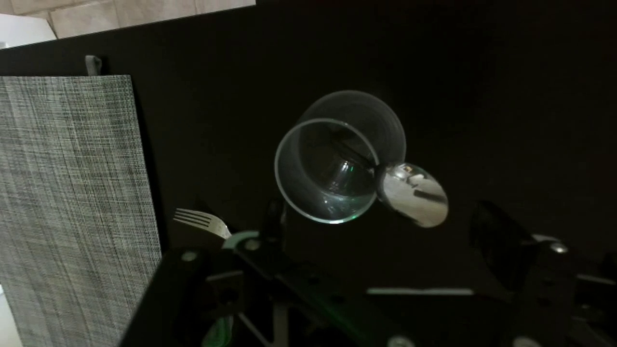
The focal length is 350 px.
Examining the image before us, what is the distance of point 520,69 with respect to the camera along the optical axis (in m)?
0.268

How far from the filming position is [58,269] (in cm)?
50.4

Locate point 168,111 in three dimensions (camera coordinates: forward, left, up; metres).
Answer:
(0.375, 0.150, 0.068)

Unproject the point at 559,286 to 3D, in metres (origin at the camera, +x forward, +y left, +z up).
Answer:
(0.093, -0.065, -0.029)

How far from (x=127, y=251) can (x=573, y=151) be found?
1.573 ft

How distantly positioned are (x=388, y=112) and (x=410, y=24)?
7.3 cm

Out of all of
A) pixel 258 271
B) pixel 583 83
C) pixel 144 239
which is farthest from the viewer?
pixel 144 239

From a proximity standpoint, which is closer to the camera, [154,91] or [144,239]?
[154,91]

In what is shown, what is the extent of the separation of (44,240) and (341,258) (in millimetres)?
417

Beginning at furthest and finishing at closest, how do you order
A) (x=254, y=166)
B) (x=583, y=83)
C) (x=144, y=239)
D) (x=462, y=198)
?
(x=144, y=239)
(x=254, y=166)
(x=462, y=198)
(x=583, y=83)

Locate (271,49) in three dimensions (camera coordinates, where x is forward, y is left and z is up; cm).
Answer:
(32.1, 3.6, 11.4)

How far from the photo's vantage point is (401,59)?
29.1cm

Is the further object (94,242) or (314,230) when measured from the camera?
(94,242)

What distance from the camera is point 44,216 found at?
1.533 ft

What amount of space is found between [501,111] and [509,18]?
0.222ft

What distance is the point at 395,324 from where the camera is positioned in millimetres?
76

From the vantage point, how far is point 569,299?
88 millimetres

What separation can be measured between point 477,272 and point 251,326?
0.282 m

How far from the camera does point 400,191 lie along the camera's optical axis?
192mm

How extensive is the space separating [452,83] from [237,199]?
239 millimetres

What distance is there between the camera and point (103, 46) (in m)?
0.374

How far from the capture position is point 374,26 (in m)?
0.289

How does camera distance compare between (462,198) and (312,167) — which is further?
(462,198)
